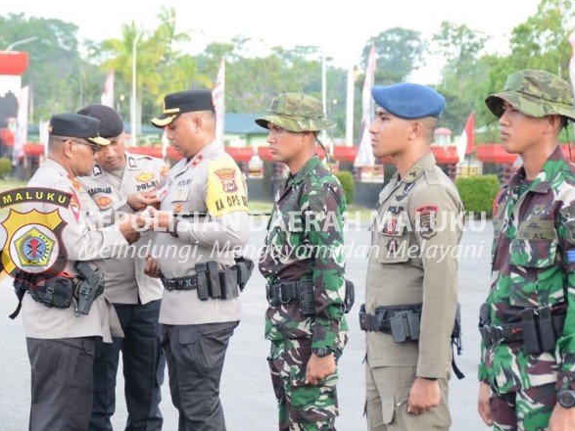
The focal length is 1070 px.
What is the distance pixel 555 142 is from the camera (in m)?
3.76

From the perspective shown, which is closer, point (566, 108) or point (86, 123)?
point (566, 108)

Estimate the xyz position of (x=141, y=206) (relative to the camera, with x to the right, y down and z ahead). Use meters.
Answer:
(-0.71, -0.05, 5.18)

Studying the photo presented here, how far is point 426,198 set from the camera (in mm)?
4048

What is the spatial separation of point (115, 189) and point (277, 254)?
58.8 inches

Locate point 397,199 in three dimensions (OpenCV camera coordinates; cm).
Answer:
(43, -6, 418)

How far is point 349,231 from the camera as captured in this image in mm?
23234

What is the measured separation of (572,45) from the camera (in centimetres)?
2058

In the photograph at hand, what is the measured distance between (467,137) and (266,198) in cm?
666

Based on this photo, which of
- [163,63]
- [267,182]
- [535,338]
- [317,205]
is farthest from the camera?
[163,63]

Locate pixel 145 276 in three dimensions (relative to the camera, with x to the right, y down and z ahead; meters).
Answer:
(-0.73, 0.31, 5.44)

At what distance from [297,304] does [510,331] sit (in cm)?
119

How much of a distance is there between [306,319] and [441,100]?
3.65 ft

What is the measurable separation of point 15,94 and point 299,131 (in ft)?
176

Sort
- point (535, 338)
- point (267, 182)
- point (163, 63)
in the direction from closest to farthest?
point (535, 338) → point (267, 182) → point (163, 63)

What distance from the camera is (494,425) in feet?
12.5

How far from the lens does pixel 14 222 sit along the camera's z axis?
4783 millimetres

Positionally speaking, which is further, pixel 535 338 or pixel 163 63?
pixel 163 63

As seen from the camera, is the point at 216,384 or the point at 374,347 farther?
the point at 216,384

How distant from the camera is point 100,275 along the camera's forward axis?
4842 mm

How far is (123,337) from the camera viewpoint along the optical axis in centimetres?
542

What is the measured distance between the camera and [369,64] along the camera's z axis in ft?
106

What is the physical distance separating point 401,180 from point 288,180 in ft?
2.33
